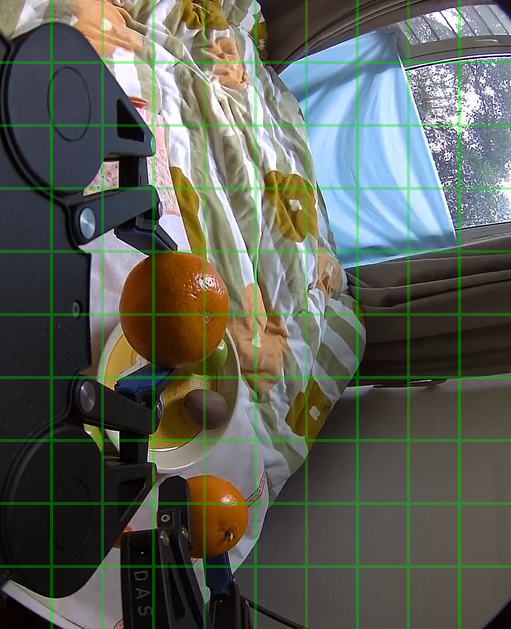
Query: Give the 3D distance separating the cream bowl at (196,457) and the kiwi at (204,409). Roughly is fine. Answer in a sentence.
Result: distance from the cream bowl at (196,457) to the kiwi at (204,409) is roughly 6 cm
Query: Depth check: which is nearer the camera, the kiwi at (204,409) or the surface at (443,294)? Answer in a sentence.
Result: Of the kiwi at (204,409) and the surface at (443,294), nearest the camera position is the kiwi at (204,409).
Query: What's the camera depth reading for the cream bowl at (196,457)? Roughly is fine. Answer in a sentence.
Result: From the viewpoint of this photo, the cream bowl at (196,457) is 32 cm away.
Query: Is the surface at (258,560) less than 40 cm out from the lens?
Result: No.
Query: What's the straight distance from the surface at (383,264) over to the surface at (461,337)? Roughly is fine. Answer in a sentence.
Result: The actual distance between the surface at (383,264) and the surface at (461,337) is close to 51 cm.
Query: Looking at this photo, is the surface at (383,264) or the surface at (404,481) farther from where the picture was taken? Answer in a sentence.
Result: When the surface at (383,264) and the surface at (404,481) are compared by camera distance, the farther is the surface at (383,264).
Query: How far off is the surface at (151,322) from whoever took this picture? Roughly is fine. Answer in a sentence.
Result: The range from the camera to the surface at (151,322) is 12 cm.
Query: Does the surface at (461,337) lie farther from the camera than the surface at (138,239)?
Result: Yes.
